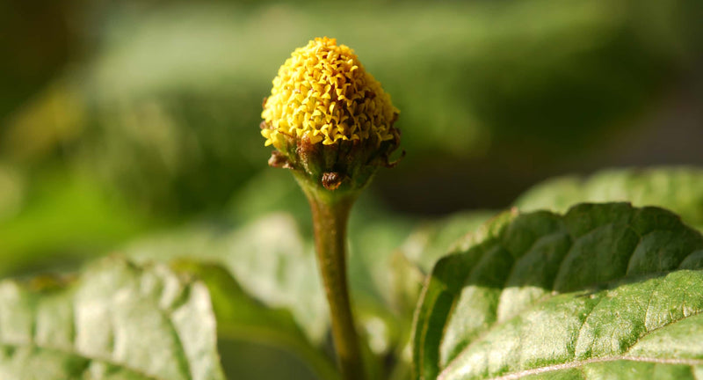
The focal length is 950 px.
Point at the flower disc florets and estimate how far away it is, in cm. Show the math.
Position in the image: (329, 116)
Endpoints: (296, 49), (361, 186)
Span in pixels = sqrt((361 - 296)**2 + (186 - 49)**2) = 152 px
Real span ~ 1.4 cm
Depth = focal length * real span / span in pixels = 950 * 1.4 / 152 = 8.8 cm
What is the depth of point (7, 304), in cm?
10.1
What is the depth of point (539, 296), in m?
0.091
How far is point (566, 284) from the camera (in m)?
0.090
